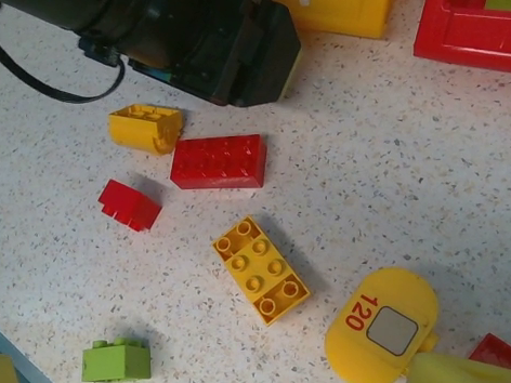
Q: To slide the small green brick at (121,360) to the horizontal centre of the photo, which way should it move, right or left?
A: Right
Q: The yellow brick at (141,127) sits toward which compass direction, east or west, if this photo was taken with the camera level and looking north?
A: West
